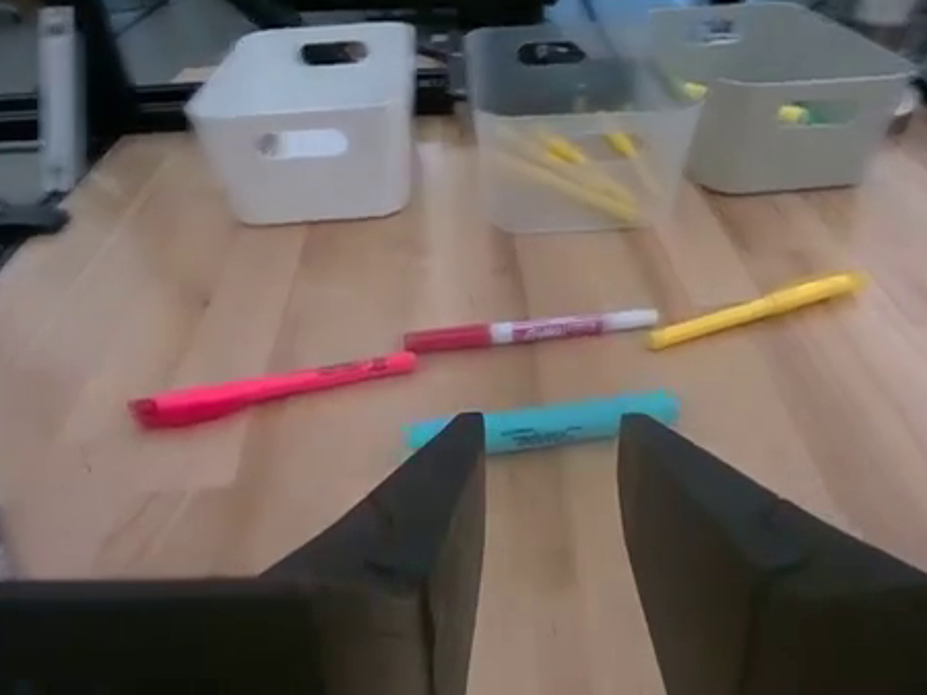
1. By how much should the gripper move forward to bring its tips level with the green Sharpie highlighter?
~161 mm
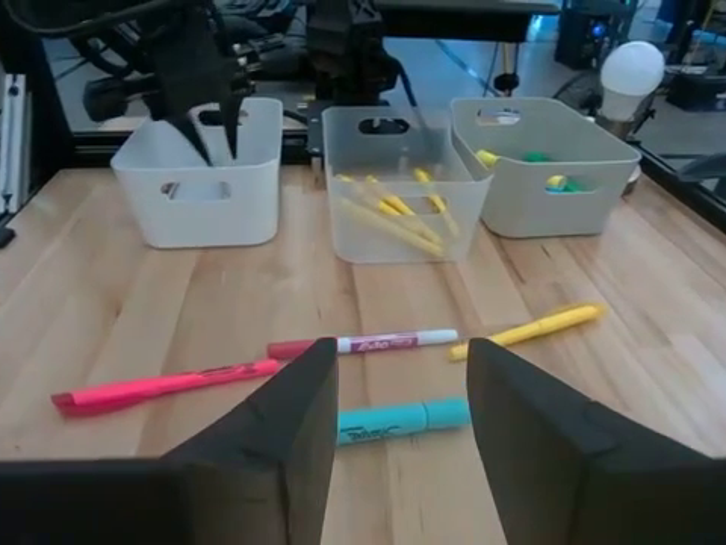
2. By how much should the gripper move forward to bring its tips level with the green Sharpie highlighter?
~141 mm
